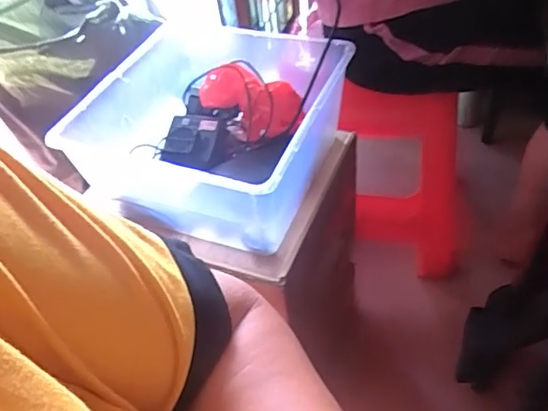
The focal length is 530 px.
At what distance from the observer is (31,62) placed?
38.15 inches

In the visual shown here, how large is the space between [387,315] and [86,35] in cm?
81.6

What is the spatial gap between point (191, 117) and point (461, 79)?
16.35 inches

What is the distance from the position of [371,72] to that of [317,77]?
0.349 ft

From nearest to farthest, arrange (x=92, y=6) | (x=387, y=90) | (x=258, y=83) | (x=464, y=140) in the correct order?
(x=258, y=83) → (x=387, y=90) → (x=92, y=6) → (x=464, y=140)

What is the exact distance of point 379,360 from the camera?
1.100m

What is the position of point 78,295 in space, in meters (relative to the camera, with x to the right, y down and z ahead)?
(-0.076, 0.035, 0.208)

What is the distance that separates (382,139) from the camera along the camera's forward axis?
1.365 metres

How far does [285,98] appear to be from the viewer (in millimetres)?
744

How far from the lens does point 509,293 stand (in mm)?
790

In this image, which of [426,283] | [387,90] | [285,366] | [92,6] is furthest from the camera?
[426,283]

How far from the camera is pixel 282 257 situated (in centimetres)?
66.5

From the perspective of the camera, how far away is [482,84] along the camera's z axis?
822mm

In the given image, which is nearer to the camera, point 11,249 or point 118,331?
point 11,249

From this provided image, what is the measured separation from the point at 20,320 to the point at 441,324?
0.995 metres

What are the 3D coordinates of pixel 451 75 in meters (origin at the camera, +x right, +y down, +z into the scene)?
(0.270, -0.198, 0.793)

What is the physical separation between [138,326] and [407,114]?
0.840 m

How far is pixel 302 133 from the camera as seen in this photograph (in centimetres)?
58.8

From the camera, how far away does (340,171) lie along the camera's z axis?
0.756m

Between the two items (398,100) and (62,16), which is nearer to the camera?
(398,100)

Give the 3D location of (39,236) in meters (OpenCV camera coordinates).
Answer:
(-0.089, 0.012, 0.203)

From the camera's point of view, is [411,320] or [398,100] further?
[411,320]

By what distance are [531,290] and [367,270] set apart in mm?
416
